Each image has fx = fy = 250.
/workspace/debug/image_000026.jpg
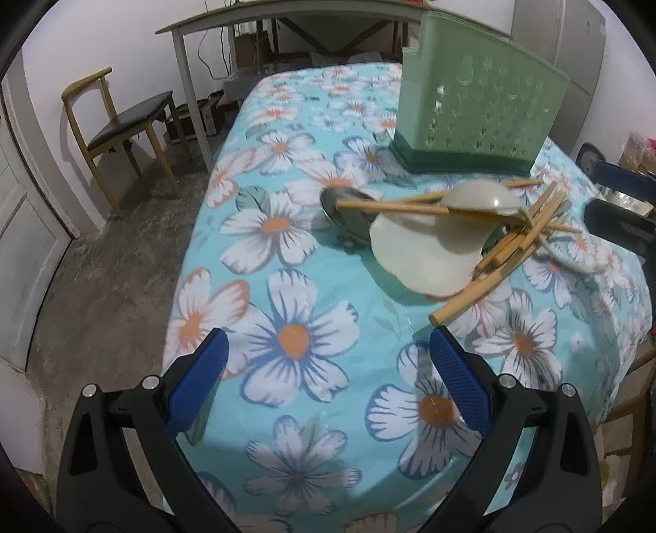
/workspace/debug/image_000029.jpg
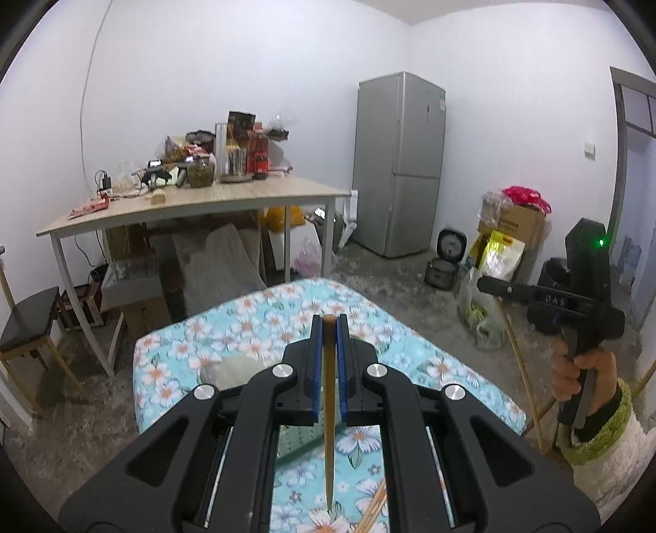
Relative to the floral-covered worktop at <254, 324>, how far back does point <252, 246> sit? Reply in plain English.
The difference in camera distance, point <252, 246> minus the floral-covered worktop at <254, 324>, is 91.8 centimeters.
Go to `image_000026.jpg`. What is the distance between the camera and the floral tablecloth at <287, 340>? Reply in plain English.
In camera coordinates, the floral tablecloth at <287, 340> has a depth of 11.4 centimeters.
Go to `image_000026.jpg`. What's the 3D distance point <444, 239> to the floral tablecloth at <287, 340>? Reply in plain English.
The distance of point <444, 239> from the floral tablecloth at <287, 340> is about 11.6 centimeters.
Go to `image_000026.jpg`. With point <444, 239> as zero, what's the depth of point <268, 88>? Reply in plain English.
Taking point <444, 239> as the reference, point <268, 88> is farther away by 20.0 centimeters.
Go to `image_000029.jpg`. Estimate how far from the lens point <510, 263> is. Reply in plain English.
The picture puts point <510, 263> at a depth of 136.8 centimeters.
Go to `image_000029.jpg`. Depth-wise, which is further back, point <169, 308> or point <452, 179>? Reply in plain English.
For point <169, 308> versus point <452, 179>, the deeper object is point <452, 179>.
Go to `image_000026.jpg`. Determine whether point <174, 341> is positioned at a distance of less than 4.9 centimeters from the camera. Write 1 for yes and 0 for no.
0
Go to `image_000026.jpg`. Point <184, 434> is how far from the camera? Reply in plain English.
The estimated depth of point <184, 434> from the camera is 8.3 centimeters.
